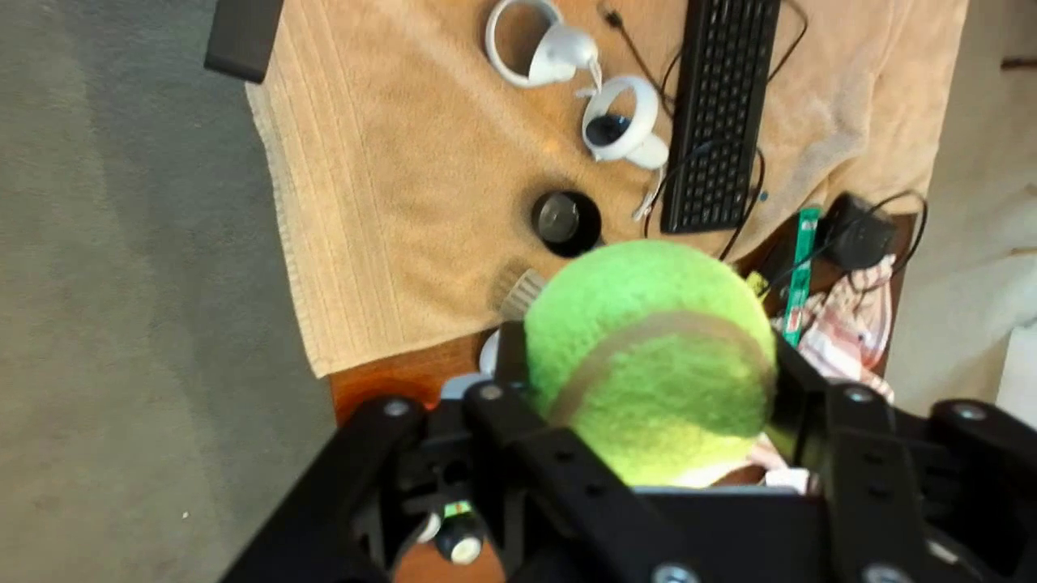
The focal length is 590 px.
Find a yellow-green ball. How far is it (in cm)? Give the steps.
Location: (649, 364)
Endpoints: (527, 363), (775, 363)
Size in pixels = 775 − 527 = 248 px
Actual size ≈ 5.8 cm
Distance from the camera = focal length × actual size / size in pixels = 590 × 5.8 / 248 = 13.8 cm
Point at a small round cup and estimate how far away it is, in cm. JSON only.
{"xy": [585, 227], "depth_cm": 75.0}
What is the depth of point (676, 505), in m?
0.09
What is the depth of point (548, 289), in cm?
15.0
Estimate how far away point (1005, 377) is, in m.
2.86
